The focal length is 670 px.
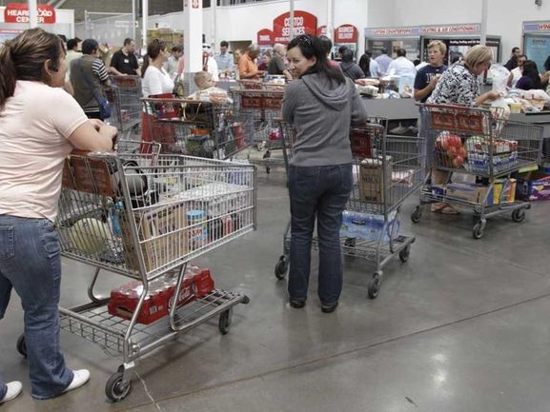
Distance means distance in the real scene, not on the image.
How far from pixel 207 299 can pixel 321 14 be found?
1998 centimetres

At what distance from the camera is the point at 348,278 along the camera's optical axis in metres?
4.79

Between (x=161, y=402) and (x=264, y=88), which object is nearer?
(x=161, y=402)

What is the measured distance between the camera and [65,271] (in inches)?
192

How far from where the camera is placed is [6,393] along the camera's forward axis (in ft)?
9.94

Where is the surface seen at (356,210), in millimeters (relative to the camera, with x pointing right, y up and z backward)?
(583, -34, -4726)

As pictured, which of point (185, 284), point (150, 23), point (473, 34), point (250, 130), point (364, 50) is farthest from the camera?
point (150, 23)

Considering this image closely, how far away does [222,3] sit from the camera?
101ft

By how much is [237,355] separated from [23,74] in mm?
1759

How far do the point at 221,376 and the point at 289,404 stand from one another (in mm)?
421

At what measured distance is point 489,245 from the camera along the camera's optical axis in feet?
18.6

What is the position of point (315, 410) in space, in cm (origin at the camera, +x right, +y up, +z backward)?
(18, -92, -300)

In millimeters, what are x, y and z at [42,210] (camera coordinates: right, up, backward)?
(-935, -19, -2705)

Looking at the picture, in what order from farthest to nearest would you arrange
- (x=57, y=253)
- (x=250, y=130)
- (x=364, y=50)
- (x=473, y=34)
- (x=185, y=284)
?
(x=364, y=50)
(x=473, y=34)
(x=250, y=130)
(x=185, y=284)
(x=57, y=253)

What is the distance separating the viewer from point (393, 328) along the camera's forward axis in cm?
390

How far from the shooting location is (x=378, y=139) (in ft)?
14.4

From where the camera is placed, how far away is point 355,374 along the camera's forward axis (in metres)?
3.34

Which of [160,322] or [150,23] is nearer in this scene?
[160,322]

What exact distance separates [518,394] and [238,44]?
80.6 feet

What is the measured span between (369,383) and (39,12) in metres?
24.1

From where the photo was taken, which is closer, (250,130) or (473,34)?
(250,130)

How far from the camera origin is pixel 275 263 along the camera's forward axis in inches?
202

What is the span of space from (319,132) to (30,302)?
6.08ft
